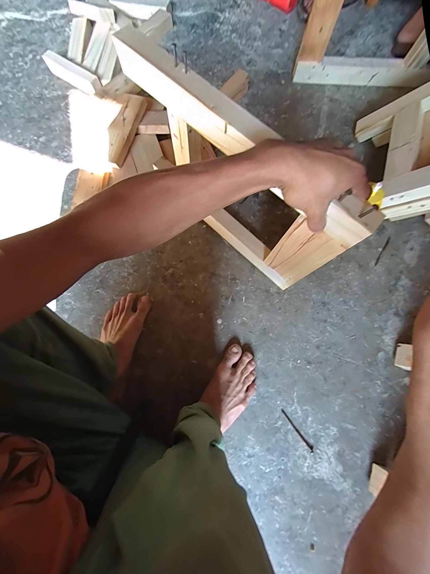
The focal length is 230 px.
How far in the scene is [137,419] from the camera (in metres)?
0.479

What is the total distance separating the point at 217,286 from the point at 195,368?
0.198 m

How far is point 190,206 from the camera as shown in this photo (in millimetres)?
253

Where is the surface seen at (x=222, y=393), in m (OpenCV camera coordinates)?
(0.016, 0.215, 0.465)

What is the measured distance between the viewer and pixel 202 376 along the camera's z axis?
516 mm

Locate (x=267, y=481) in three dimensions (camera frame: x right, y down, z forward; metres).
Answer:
(0.105, 0.393, 0.467)

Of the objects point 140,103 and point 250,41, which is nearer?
point 140,103

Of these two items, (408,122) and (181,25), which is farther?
(181,25)

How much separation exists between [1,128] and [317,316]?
107.8 cm

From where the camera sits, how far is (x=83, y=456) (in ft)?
1.057

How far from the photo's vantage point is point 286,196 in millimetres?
263

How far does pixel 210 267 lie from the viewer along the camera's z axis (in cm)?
58.2

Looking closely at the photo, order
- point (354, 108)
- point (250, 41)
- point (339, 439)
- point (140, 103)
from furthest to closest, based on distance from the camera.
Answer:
point (250, 41) > point (354, 108) > point (140, 103) > point (339, 439)

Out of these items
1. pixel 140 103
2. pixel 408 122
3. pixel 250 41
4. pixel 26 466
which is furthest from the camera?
pixel 250 41

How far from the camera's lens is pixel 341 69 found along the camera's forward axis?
69.6cm

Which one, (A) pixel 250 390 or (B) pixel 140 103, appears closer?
(A) pixel 250 390

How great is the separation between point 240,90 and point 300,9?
0.469 m

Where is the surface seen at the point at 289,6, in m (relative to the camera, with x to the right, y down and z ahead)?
(0.261, -0.983, 0.812)

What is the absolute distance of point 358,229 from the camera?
0.923 ft

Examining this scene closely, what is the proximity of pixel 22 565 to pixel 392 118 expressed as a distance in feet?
3.178

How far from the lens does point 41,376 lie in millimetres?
295

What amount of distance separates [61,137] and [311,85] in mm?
799

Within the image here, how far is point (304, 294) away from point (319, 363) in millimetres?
161
